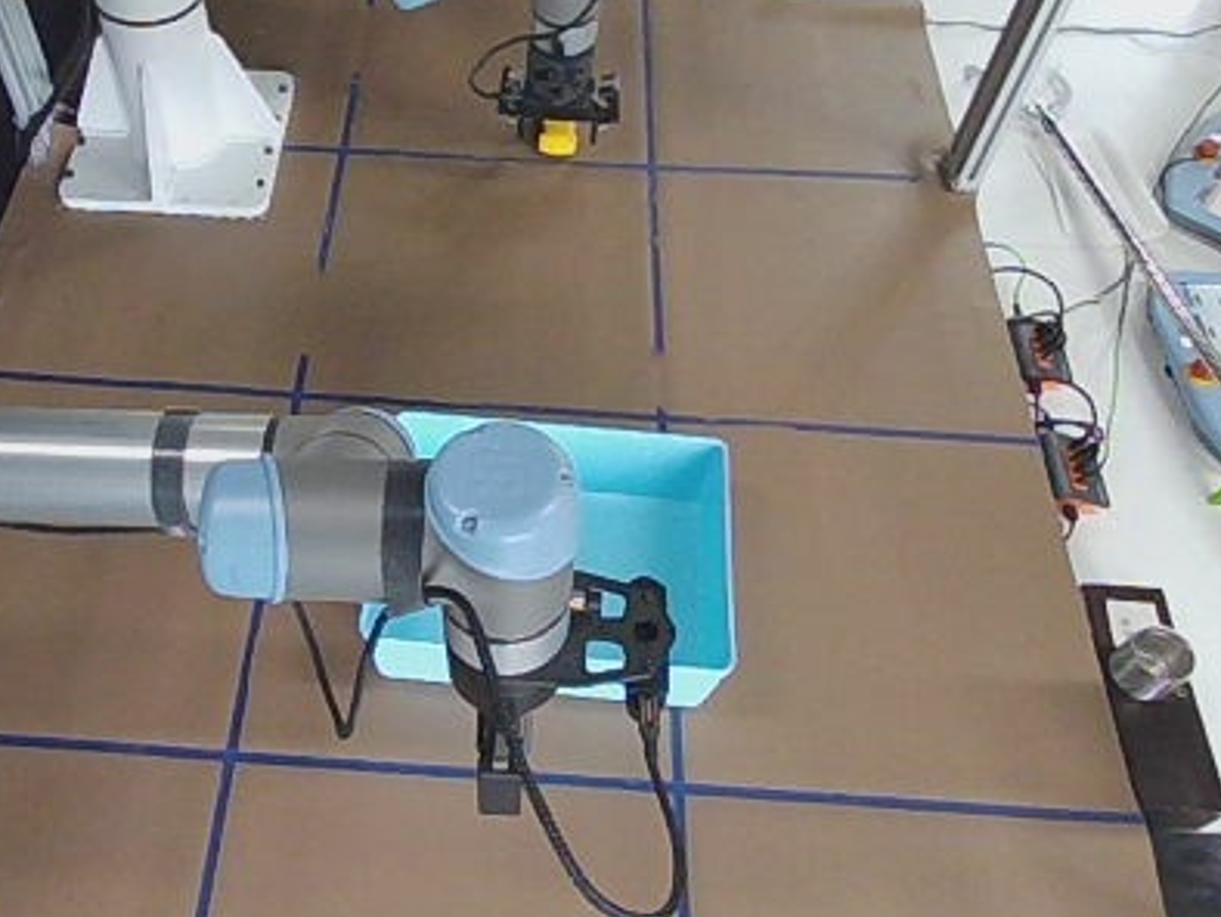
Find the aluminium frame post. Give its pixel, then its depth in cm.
(1042, 29), 124.4 cm
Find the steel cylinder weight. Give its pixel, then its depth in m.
(1151, 664), 1.084 m
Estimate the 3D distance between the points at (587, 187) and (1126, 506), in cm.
72.8
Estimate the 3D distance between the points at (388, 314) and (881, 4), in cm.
91.4
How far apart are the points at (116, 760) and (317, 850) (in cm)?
20.1
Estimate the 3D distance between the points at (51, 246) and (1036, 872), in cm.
122.1
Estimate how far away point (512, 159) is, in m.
1.472
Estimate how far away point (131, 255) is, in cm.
137.4
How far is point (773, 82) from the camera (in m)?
1.568
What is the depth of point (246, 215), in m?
1.410
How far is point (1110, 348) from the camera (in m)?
1.419
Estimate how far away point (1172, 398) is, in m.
1.380
